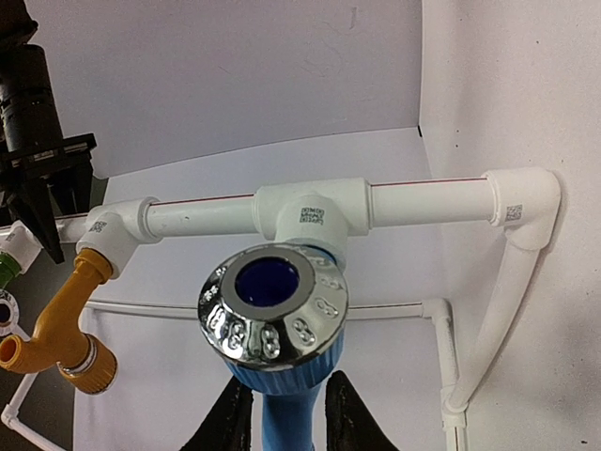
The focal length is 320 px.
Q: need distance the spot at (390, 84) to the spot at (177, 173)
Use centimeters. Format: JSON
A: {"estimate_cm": 54}
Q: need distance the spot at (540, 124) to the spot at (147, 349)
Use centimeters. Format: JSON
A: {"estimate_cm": 76}
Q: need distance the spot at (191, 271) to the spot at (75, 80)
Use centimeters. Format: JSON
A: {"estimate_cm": 49}
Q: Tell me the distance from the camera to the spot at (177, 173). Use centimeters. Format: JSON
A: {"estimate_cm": 76}
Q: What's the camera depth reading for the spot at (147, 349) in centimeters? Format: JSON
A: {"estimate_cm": 63}
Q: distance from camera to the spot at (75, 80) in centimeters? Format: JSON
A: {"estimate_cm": 52}
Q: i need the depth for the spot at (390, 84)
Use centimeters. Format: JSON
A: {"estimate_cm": 52}
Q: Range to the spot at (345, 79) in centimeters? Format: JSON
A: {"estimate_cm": 52}
